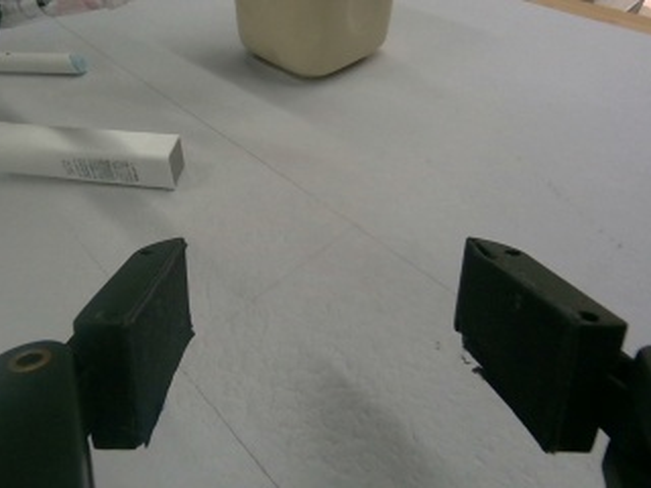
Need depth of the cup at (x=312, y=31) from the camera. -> ~246 millimeters
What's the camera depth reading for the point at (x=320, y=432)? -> ~133 millimeters
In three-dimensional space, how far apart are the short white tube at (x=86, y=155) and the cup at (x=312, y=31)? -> ~140 millimeters
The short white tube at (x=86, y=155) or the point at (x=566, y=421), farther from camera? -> the short white tube at (x=86, y=155)
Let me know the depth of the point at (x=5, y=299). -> ~156 millimeters
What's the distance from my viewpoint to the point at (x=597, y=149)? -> ~240 millimeters
